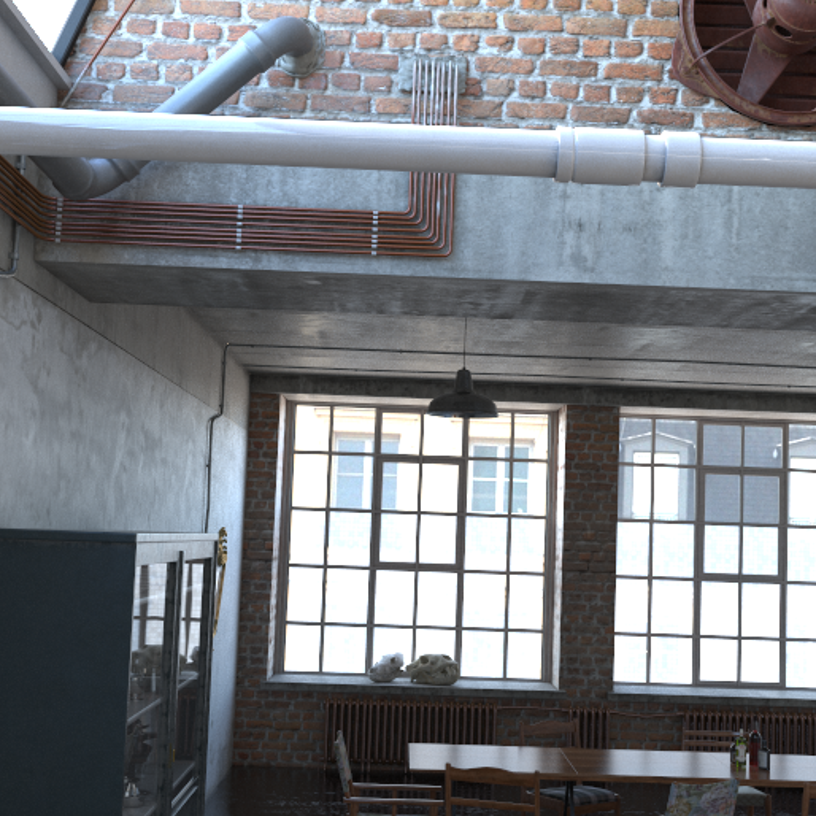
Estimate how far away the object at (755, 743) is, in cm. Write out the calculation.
Edge pixels: (756, 725), (757, 767)
True size ≈ 27.8 cm
Size in pixels = sqrt((757 - 756)^2 + (767 - 725)^2) = 42 px
Focal length ≈ 1410 px
Depth = focal length * true size / size in pixels = 1410 * 27.8 / 42 = 933.3 cm
